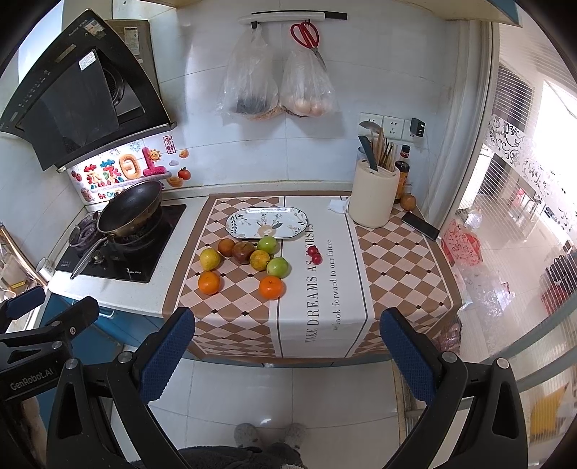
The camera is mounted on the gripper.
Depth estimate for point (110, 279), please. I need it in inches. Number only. 24.2
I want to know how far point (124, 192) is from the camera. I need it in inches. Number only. 29.4
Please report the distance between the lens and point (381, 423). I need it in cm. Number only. 83.7
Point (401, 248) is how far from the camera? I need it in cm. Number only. 66.7
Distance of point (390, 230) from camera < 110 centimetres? yes
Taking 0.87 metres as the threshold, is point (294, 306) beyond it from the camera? no
